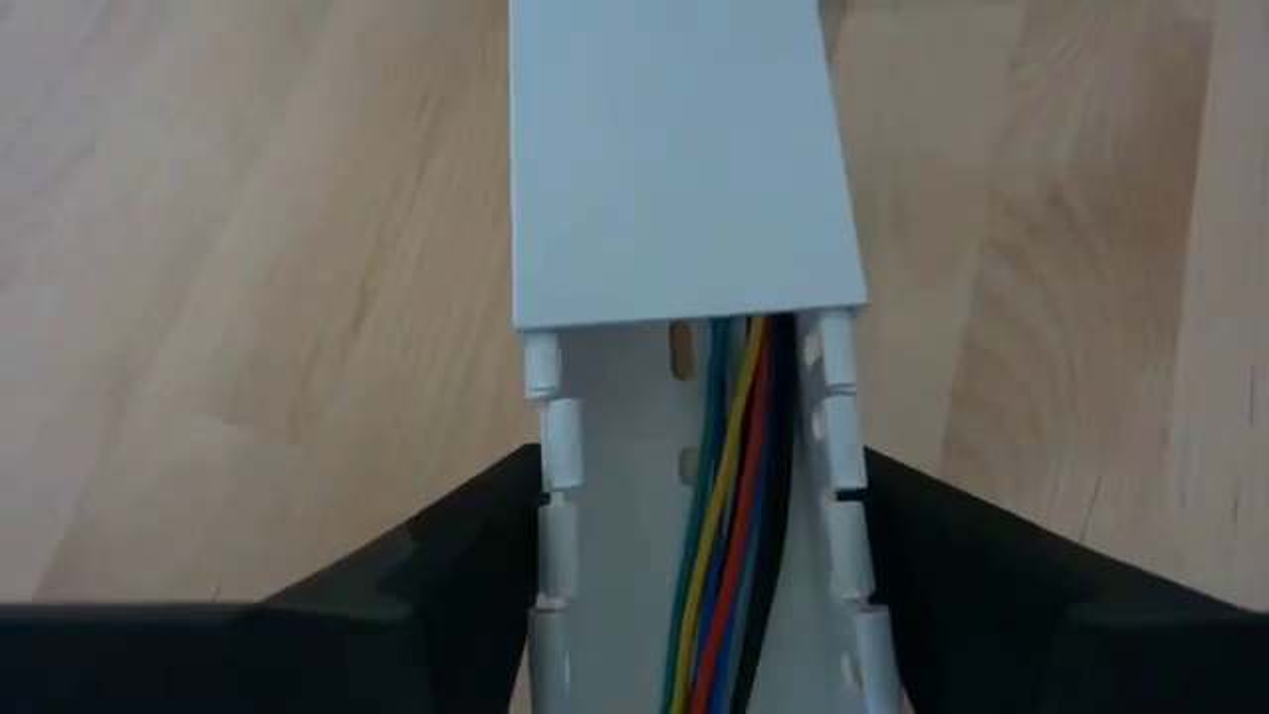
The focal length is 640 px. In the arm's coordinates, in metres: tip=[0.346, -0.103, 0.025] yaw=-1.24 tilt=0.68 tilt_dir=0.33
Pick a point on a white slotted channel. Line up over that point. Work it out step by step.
White slotted channel: pixel (621, 526)
Spot straight below the gripper: (696, 478)
Gap right in the image ≈ -0.013 m
Gap up in the image ≈ -0.008 m
Image right, in the arm's axes = (cos(yaw), sin(yaw)) = (cos(-1.24), sin(-1.24)) = (0.325, -0.946)
Image up, in the arm's axes = (-sin(yaw), cos(yaw)) = (0.946, 0.325)
Move = gap right × image right + gap up × image up = -0.013 × (0.325, -0.946) + (-0.008) × (0.946, 0.325) = (-0.012, 0.010) m
Goal = tip + move = (0.346, -0.103) + (-0.012, 0.010) = (0.334, -0.093) m
Length of the move = √((-0.012)² + 0.010²) = 0.016 m
Lined up already (within 0.02 m)? 0.016 < 0.02, so yes
